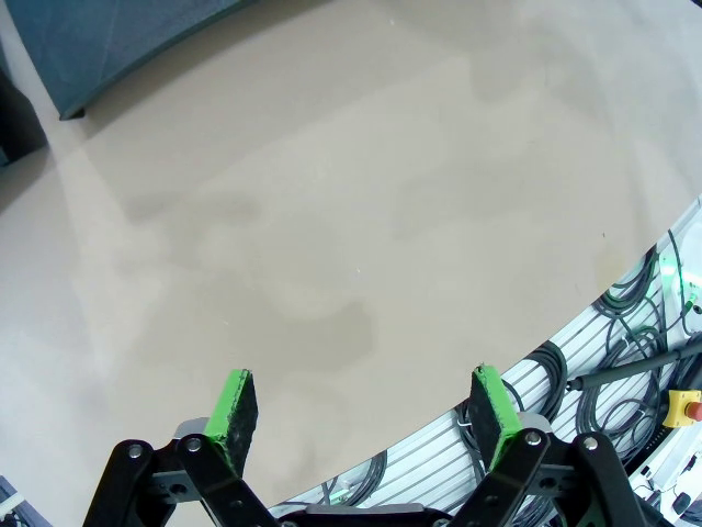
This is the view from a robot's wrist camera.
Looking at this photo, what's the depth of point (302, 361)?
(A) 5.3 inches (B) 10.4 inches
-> (B)
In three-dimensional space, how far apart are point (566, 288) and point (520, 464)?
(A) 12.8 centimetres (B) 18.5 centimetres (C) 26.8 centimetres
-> (C)
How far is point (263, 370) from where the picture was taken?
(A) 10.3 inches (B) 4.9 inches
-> (A)
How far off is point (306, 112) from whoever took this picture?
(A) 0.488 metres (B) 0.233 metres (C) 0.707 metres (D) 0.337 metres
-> (B)
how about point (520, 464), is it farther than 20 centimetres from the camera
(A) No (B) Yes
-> (A)
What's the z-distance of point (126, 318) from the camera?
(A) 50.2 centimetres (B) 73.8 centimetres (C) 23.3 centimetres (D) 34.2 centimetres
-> (C)
